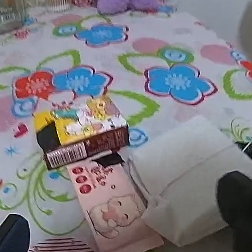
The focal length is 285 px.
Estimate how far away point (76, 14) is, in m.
0.497
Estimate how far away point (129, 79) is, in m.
0.318
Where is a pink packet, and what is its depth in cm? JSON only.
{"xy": [114, 209], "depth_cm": 18.6}
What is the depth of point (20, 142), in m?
0.248
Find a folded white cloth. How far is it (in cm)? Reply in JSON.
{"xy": [192, 181], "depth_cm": 17.5}
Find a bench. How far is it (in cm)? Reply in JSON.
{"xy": [178, 33], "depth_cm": 41.7}
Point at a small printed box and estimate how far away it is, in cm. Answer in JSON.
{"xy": [81, 130], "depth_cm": 22.2}
